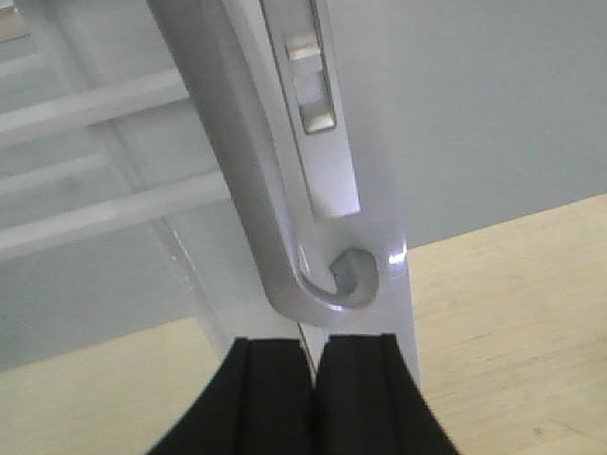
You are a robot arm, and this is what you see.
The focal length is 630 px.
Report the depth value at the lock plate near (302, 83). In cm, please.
Its depth is about 28.2 cm.
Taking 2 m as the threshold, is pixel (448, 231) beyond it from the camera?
No
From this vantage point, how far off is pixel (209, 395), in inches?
It's roughly 3.8 in from the lens.
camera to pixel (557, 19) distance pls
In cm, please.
It's about 182.0 cm away.
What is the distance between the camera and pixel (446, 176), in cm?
Somewhere near 150.1 cm.
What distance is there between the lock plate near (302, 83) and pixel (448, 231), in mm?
Approximately 1156 mm.
